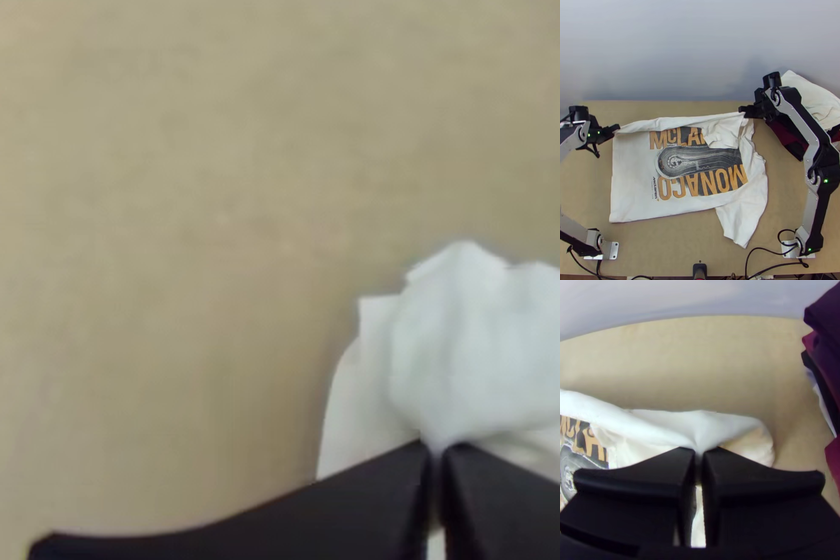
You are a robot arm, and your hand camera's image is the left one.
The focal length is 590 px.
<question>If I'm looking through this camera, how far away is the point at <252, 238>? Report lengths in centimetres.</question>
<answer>19.0 centimetres</answer>
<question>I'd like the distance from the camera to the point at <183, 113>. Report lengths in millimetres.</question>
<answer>202 millimetres</answer>
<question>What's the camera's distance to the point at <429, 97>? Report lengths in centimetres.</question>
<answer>21.3 centimetres</answer>
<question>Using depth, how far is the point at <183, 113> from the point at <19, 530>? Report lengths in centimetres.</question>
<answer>14.7 centimetres</answer>
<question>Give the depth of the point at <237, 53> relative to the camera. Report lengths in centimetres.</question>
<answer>21.2 centimetres</answer>
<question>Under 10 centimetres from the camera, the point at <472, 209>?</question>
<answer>Nope</answer>
